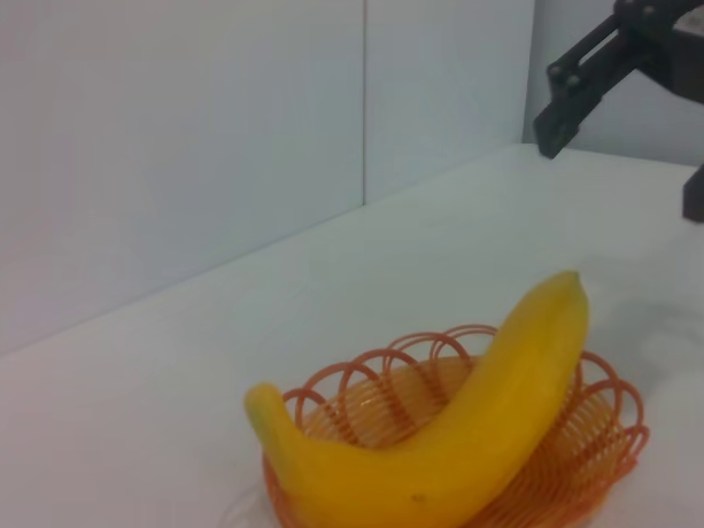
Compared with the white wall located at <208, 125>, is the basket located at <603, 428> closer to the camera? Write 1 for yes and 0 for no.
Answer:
1
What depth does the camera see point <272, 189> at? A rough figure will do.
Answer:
Point <272, 189> appears at a camera distance of 59 cm.
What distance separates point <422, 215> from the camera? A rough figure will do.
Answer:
In this image, the depth of point <422, 215> is roughly 68 cm.
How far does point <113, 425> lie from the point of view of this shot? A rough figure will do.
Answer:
Looking through the camera, point <113, 425> is about 37 cm away.
